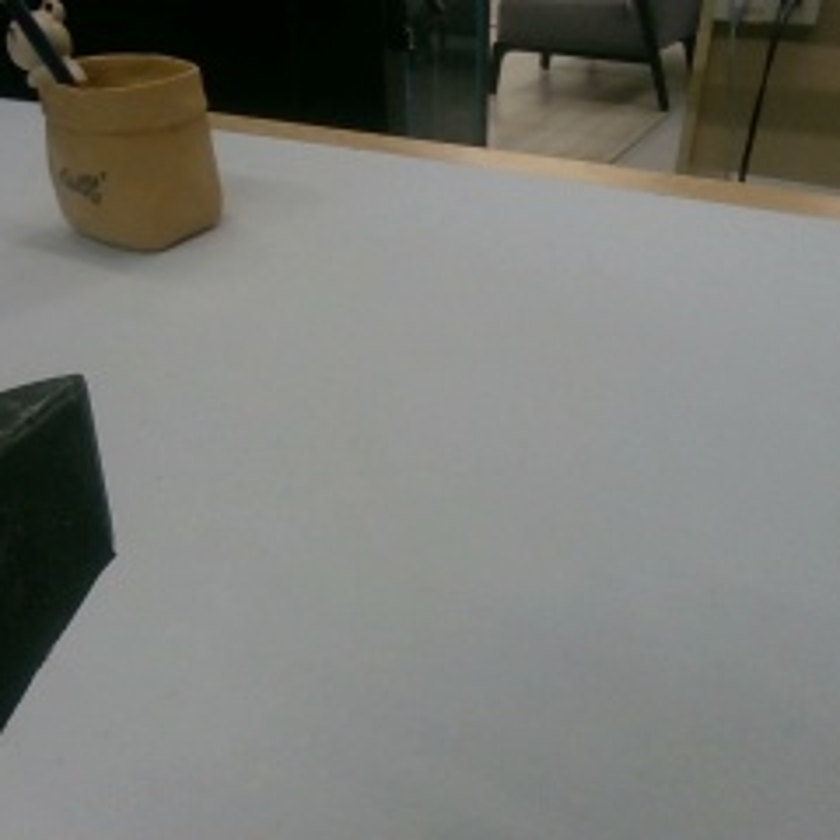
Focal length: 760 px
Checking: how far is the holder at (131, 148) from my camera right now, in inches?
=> 13.5 in
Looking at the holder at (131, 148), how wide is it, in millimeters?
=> 76 mm
